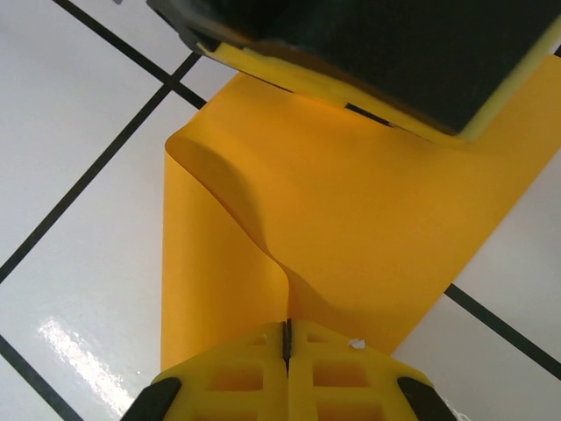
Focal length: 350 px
Operator: Range to point (215, 296)? Use mm.
Robot: 104 millimetres
Operator: Could you check if point (446, 220) is closer to the camera than 260 millimetres? Write 1 for yes and 0 for no.
Robot: 1
Operator: distance point (471, 392) and point (113, 69)
Use mm.
Robot: 156 millimetres
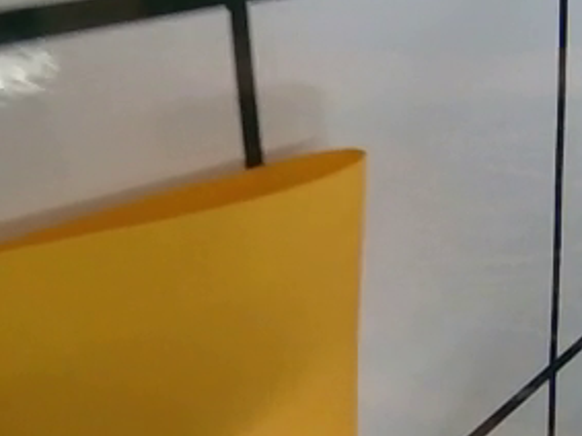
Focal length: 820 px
Operator: Range to point (286, 208)? Use mm.
Robot: 116 millimetres
Operator: Could you check if point (439, 276) is closer to the camera than 300 millimetres? Write 1 for yes and 0 for no.
Robot: 1
Operator: distance point (132, 385) and point (231, 270)
Use mm.
Robot: 21 millimetres
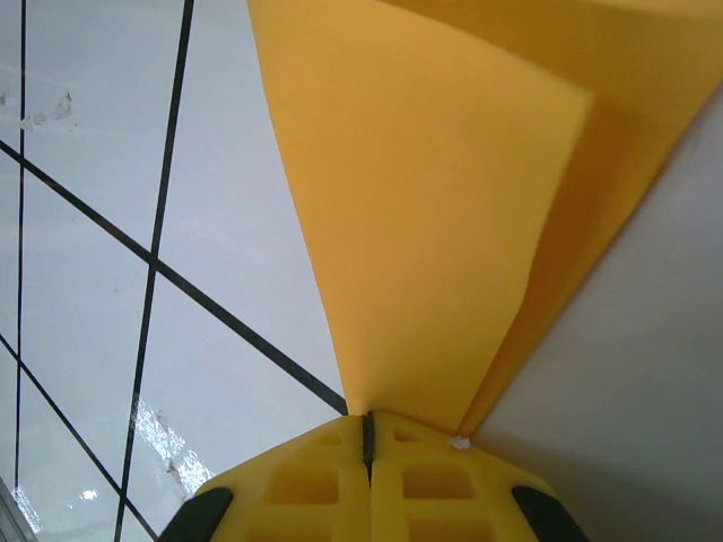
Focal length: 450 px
Operator: Range to point (73, 79)? Use mm.
Robot: 149 millimetres
Operator: Could you check if point (392, 137) is closer to the camera than 100 millimetres? Write 1 for yes and 0 for no.
Robot: 1
Operator: distance point (251, 38) and point (632, 225)
Use mm.
Robot: 87 millimetres
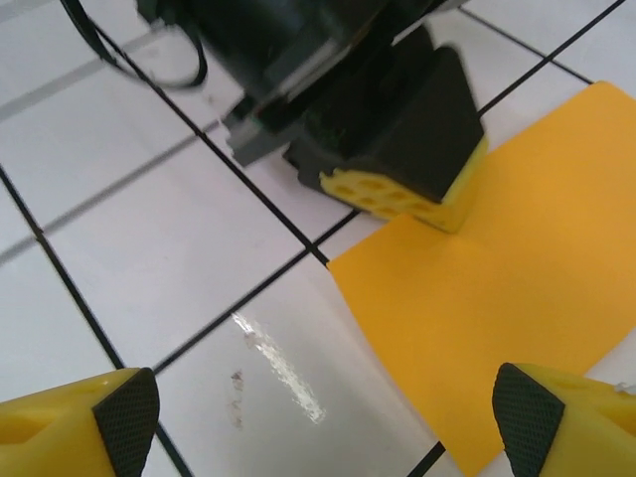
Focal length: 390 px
Operator: Range to point (577, 228)? Use mm.
Robot: 189 millimetres
Operator: Could you check if point (591, 385) is closer to the camera than 100 millimetres? Write 1 for yes and 0 for no.
Robot: 1
Operator: distance point (591, 385) and point (298, 318)
Use mm.
Robot: 120 millimetres
